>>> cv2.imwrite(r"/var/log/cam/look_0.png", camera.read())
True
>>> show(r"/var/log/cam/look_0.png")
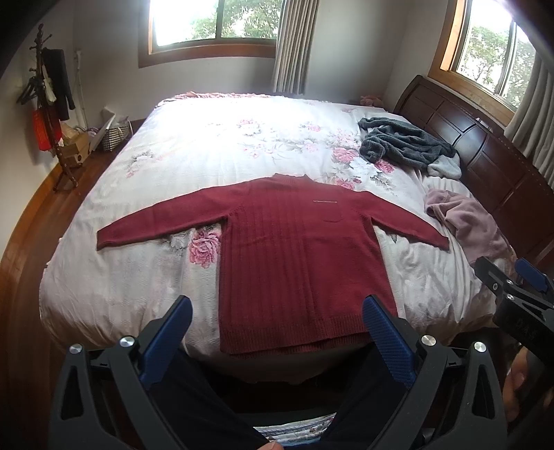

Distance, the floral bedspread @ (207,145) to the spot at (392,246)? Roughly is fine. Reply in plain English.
It comes to 0.88 metres.
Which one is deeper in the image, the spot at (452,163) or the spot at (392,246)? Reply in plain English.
I'd go with the spot at (452,163).
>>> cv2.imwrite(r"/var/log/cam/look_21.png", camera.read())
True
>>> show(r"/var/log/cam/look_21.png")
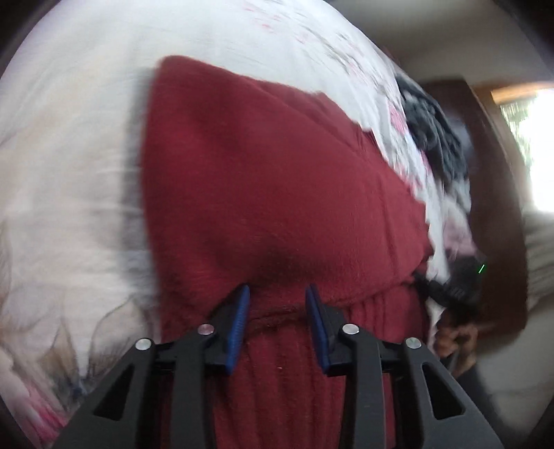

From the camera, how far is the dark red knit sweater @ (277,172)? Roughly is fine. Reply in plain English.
It's 0.12 metres away.
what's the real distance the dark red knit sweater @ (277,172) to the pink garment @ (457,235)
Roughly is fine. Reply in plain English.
roughly 0.84 metres
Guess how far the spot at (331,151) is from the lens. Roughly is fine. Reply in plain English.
0.17 metres or so.
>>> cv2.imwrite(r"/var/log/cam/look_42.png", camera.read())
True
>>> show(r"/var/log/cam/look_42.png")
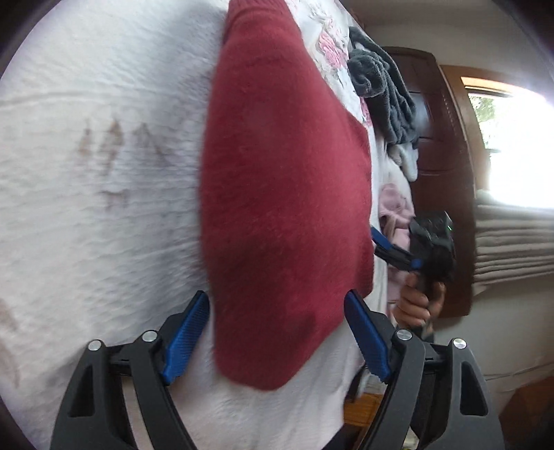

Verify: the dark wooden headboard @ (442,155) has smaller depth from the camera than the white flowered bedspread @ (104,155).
No.
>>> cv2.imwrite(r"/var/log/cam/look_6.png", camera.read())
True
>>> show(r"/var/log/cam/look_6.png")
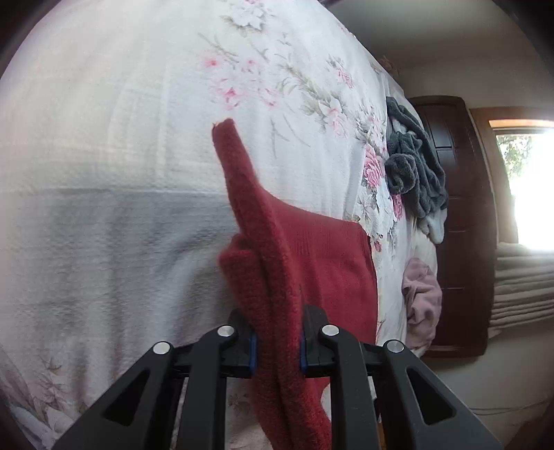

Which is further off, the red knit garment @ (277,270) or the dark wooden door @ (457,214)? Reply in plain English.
The dark wooden door sits farther back.
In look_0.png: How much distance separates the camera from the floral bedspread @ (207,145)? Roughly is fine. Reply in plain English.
Somewhere near 0.90 metres.
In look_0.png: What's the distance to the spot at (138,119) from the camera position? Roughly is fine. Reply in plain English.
It's 1.75 metres away.
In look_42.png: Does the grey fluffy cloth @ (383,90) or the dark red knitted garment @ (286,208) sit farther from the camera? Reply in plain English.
The grey fluffy cloth is farther.
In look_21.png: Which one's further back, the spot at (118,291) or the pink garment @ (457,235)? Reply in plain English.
That would be the pink garment @ (457,235).
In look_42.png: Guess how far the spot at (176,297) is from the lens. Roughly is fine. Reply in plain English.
Its depth is about 0.10 metres.
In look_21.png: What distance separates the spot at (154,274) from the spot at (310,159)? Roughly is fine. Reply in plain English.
The distance is about 0.12 metres.
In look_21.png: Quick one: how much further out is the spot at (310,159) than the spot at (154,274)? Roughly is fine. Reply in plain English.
Just about 0.06 metres.
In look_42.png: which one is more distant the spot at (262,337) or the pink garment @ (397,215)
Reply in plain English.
The pink garment @ (397,215) is more distant.
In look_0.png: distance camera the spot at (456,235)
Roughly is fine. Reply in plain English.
The spot at (456,235) sits about 0.66 metres away.
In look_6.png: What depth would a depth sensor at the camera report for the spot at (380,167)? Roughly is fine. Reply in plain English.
Its depth is about 0.55 metres.
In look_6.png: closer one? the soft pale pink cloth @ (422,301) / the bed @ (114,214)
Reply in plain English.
It looks like the bed is nearer.
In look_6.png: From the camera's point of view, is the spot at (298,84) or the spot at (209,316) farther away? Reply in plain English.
The more distant is the spot at (298,84).
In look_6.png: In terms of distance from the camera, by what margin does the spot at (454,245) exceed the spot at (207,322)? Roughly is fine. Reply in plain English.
Estimated 0.71 metres.
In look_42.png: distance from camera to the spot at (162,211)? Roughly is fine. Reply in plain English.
Roughly 0.09 metres from the viewpoint.
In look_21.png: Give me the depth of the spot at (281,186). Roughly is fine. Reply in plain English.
The spot at (281,186) sits about 0.12 metres away.
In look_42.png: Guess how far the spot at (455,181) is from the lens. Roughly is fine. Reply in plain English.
Roughly 0.83 metres from the viewpoint.
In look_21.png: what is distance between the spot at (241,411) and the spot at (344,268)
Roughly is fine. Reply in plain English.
approx 0.12 metres
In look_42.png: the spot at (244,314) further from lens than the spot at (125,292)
Yes.
